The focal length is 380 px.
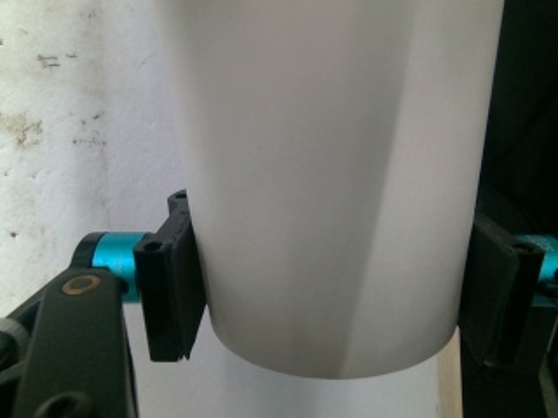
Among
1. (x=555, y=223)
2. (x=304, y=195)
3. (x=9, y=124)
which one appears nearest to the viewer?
(x=304, y=195)

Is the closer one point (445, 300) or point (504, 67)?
point (445, 300)

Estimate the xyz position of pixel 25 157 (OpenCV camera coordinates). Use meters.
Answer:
(-0.106, -0.021, 0.159)

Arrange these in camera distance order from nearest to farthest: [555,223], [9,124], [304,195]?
1. [304,195]
2. [9,124]
3. [555,223]

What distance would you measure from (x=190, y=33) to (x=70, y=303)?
47 mm

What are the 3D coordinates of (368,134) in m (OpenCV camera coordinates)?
(0.014, -0.011, 0.058)

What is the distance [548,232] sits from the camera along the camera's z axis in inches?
11.35

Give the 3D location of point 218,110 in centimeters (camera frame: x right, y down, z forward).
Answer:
(-1.0, -1.6, 6.1)

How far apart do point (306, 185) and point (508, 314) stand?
0.145 feet

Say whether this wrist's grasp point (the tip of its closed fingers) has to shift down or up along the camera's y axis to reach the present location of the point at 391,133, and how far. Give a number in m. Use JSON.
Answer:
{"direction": "up", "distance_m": 0.019}

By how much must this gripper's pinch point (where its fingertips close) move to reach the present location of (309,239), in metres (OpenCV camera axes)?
(-0.007, -0.002, -0.049)

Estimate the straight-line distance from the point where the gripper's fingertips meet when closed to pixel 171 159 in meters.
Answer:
0.08

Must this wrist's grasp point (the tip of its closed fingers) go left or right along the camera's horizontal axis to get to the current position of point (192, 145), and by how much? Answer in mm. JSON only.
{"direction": "left", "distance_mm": 27}

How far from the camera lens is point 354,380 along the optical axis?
0.16m

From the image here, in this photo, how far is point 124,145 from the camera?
0.527 feet

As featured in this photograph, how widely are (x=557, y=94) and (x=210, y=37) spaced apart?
31.9cm

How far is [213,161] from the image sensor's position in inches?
2.57

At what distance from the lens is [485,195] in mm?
317

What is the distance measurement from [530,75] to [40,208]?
33.4 cm

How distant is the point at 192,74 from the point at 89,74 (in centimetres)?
12.4

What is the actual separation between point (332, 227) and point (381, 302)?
0.02m

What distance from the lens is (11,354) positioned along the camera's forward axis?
0.06 metres

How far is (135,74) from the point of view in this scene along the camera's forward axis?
161 mm

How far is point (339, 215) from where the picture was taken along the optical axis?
0.204 ft

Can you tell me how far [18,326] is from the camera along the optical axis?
0.216 feet

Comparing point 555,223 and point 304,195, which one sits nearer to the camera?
point 304,195
